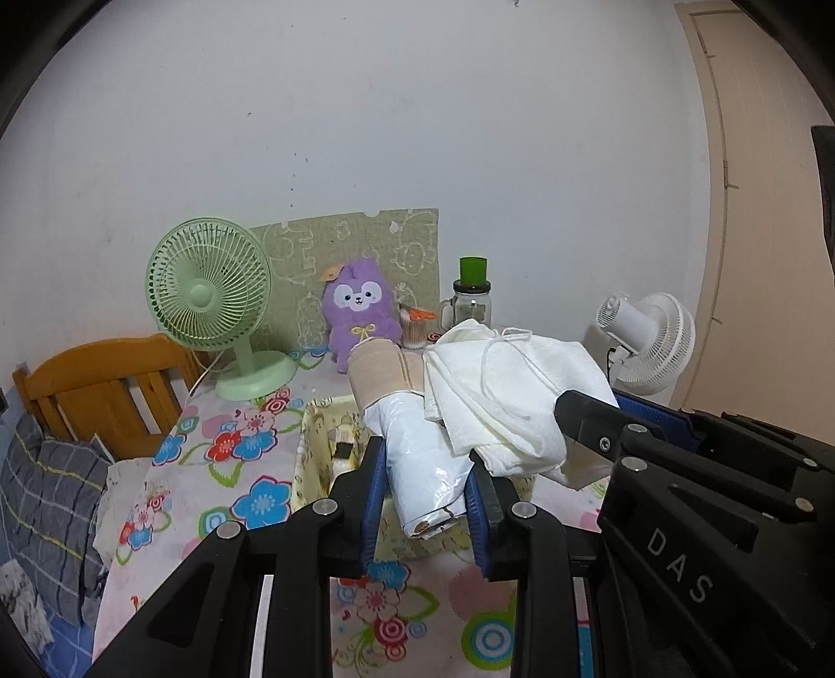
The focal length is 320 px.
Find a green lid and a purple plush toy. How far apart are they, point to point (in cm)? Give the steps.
Green lid: at (474, 267), depth ~ 56.1 cm
Purple plush toy: at (358, 300), depth ~ 57.8 cm
Difference in the image plane ~ 22.0 cm
Depth difference = 57.8 - 56.1 = 1.7 cm
Total distance = sqrt(difference in the image plane**2 + depth difference**2) = sqrt(22.0**2 + 1.7**2) = 22.1 cm
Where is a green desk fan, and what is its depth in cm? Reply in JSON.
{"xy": [207, 288], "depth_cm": 37.3}
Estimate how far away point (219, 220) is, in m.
0.35
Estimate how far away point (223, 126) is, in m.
0.42
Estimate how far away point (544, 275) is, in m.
0.74
